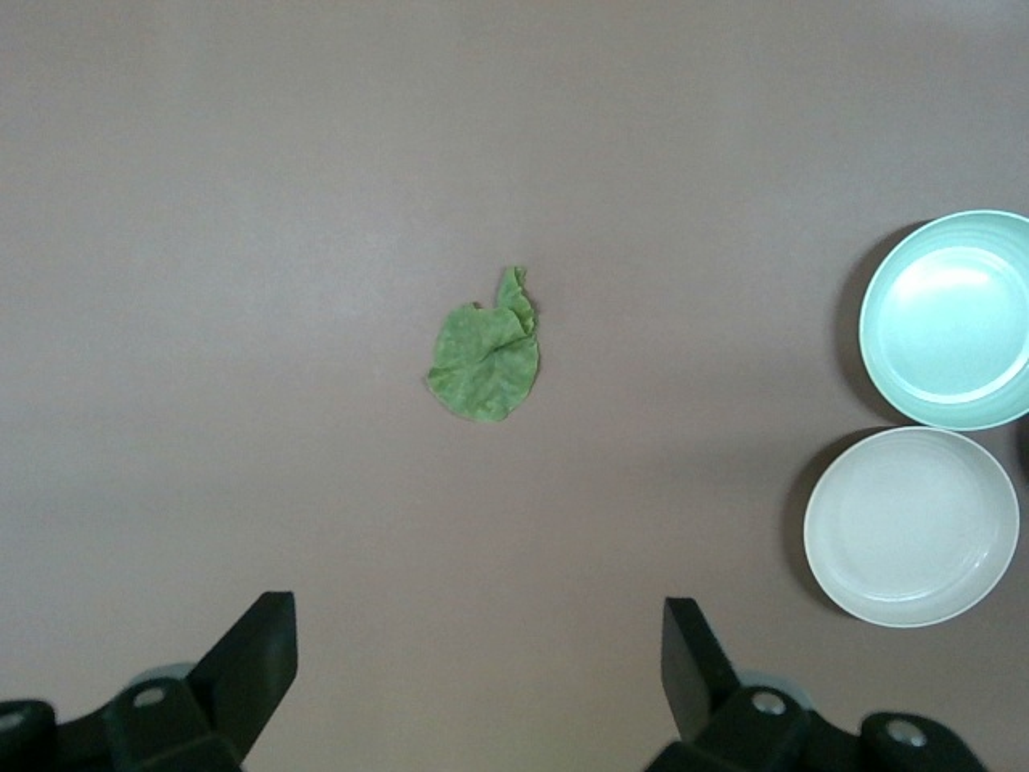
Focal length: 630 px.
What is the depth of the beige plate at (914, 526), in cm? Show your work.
Real span ≈ 19.7 cm
Edge pixels: (911, 428), (911, 628)
Apparent span = 628 − 428 = 200 px
Distance = focal length × real span ÷ apparent span = 630 × 19.7 ÷ 200 = 62.1 cm
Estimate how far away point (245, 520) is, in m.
0.64
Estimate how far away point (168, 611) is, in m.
0.66
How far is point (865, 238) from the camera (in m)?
0.58
